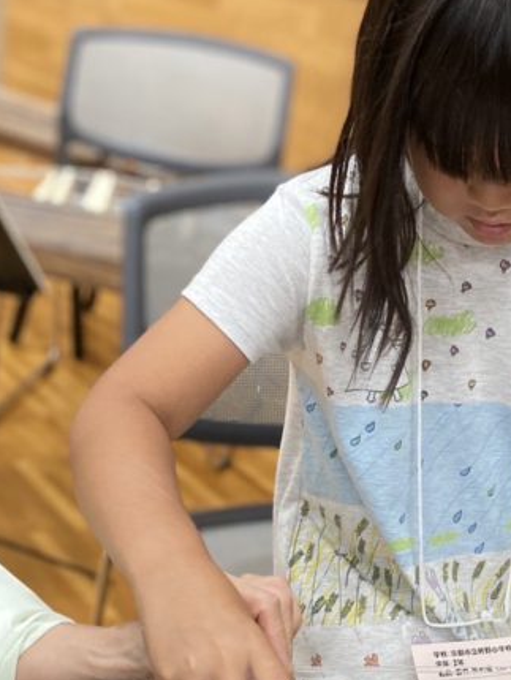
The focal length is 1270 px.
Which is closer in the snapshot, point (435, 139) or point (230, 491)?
point (435, 139)

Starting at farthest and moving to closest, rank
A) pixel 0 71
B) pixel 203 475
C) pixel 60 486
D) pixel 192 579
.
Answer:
pixel 0 71 → pixel 60 486 → pixel 203 475 → pixel 192 579

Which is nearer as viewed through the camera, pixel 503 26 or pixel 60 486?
pixel 503 26

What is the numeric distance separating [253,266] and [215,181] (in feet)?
2.57

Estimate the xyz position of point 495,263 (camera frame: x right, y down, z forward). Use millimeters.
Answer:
(224, -71, 1178)

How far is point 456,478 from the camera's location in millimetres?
1199

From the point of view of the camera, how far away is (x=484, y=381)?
1.19 meters

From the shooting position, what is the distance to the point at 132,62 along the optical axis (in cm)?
330

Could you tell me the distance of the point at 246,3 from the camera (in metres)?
4.96

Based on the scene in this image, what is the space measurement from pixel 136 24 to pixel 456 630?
4748 millimetres

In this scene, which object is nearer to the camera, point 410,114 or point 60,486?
point 410,114

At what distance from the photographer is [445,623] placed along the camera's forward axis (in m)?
1.17

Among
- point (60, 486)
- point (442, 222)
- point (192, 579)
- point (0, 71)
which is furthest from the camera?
point (0, 71)

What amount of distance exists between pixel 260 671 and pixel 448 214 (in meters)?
0.41

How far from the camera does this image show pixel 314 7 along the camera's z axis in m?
4.57

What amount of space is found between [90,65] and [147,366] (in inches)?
92.1

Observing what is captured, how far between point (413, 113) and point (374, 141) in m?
0.05

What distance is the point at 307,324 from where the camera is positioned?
1.18 metres

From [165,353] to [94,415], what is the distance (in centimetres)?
9

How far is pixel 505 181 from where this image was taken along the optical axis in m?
0.96

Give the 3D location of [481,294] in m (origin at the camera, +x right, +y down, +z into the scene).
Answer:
(0.21, -0.04, 1.18)

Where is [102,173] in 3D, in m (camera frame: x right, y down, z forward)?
(-0.33, -0.36, 2.80)

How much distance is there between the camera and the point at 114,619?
6.89 ft
